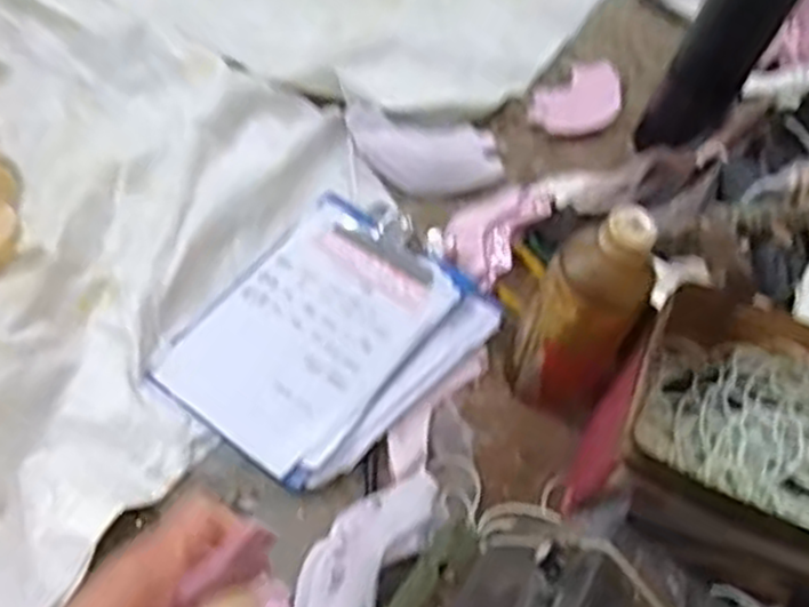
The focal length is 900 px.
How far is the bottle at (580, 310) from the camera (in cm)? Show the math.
Edge pixels: (638, 205), (534, 404)
Physical size ≈ 15.5 cm
Size in pixels = √((638 - 534)² + (404 - 205)²) = 225 px
Depth = focal length × physical size / size in pixels = 900 × 15.5 / 225 = 62.0 cm
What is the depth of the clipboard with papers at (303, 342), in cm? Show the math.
Edge pixels: (236, 449), (431, 257)
Physical size ≈ 20.9 cm
Size in pixels = √((431 - 236)² + (449 - 257)²) = 274 px
Depth = focal length × physical size / size in pixels = 900 × 20.9 / 274 = 68.6 cm
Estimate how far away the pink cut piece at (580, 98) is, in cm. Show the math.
Edge pixels: (528, 104), (622, 103)
Physical size ≈ 8.8 cm
Size in pixels = √((622 - 528)² + (104 - 103)²) = 94 px
Depth = focal length × physical size / size in pixels = 900 × 8.8 / 94 = 84.3 cm
